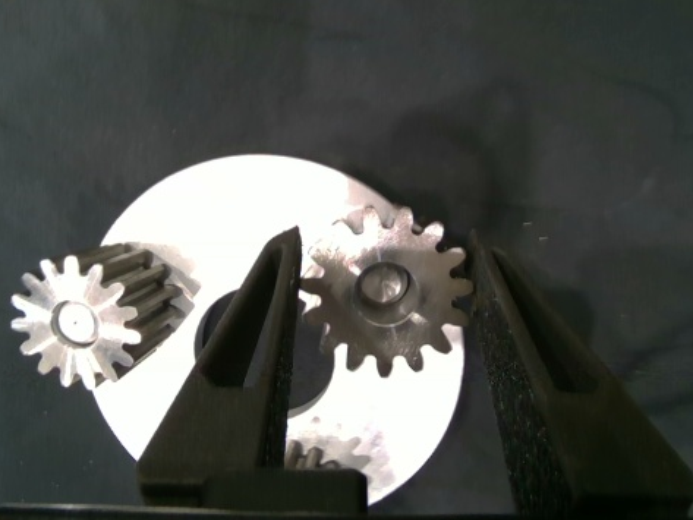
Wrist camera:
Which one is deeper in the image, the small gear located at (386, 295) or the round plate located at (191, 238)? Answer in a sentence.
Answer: Of the round plate located at (191, 238) and the small gear located at (386, 295), the one farther from the camera is the round plate.
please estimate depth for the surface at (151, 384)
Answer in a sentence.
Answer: In camera coordinates, the surface at (151, 384) has a depth of 6.8 in.
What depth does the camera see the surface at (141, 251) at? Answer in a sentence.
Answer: Along the camera's viewing axis, the surface at (141, 251) is 6.1 in out.
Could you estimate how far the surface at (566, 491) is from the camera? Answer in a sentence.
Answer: The distance from the camera to the surface at (566, 491) is 2.6 in.
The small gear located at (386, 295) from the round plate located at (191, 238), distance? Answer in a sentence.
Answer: As the crow flies, the small gear located at (386, 295) to the round plate located at (191, 238) is 3.0 in.
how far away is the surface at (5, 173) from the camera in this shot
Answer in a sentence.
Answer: Along the camera's viewing axis, the surface at (5, 173) is 6.8 in out.
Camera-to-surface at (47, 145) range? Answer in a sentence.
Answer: From where the picture was taken, the surface at (47, 145) is about 6.6 in away.
